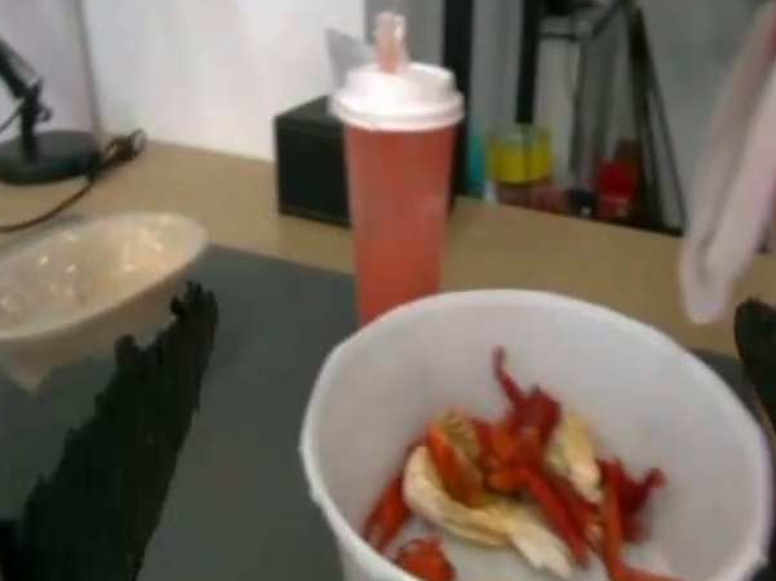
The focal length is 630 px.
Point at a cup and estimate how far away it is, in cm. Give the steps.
Location: (399, 107)
Edge pixels: (346, 172), (451, 158)
Apparent span = sqrt((451 - 346)**2 + (172 - 158)**2) = 106 px
True span ~ 7.3 cm
Depth = focal length * true span / apparent span = 630 * 7.3 / 106 = 43.4 cm
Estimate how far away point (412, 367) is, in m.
0.410
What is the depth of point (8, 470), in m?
0.075
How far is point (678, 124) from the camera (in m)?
2.760
